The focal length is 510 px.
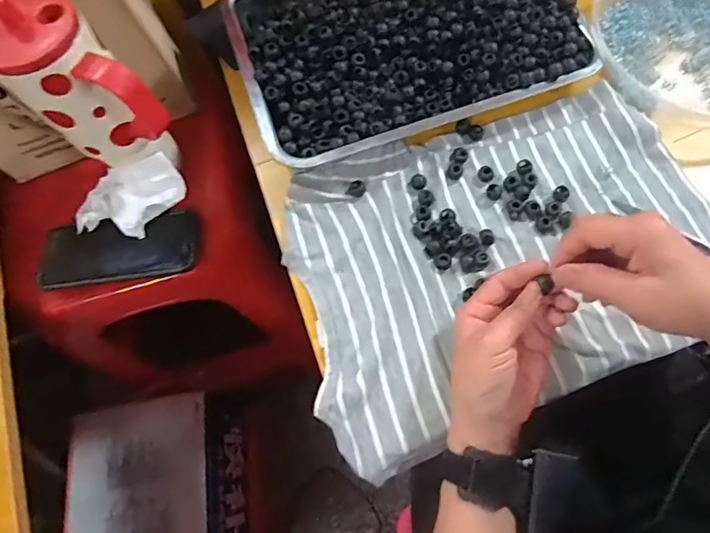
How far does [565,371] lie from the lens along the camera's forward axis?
41.1cm

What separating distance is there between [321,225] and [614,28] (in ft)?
1.24

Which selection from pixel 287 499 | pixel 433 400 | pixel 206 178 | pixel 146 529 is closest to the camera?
pixel 433 400

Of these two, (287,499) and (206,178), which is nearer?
(206,178)

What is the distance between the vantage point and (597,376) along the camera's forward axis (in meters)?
0.41

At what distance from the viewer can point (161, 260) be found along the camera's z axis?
61.2 centimetres

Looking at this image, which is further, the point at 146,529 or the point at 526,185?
the point at 146,529

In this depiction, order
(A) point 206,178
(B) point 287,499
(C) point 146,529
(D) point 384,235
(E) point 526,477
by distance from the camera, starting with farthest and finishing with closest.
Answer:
(B) point 287,499
(C) point 146,529
(A) point 206,178
(D) point 384,235
(E) point 526,477

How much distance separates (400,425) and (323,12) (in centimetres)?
39.8

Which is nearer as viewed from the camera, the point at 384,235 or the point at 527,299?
the point at 527,299

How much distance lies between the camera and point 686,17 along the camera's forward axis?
0.50 metres

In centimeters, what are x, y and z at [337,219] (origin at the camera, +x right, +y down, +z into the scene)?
(-1.3, -4.6, 48.2)

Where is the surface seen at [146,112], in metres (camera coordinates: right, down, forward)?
(-0.182, -0.139, 0.471)

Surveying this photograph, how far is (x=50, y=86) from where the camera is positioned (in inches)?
17.66

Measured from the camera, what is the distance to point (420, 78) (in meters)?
0.50

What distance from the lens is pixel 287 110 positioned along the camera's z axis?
1.629 ft

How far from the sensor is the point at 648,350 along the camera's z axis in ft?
1.33

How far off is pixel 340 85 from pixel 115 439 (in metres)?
0.62

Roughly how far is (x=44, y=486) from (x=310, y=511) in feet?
1.29

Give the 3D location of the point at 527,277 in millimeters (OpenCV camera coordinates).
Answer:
(137, 8, 385)

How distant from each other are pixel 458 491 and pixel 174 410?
0.54 metres

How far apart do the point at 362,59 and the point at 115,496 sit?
0.68 metres

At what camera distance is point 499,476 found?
14.66 inches
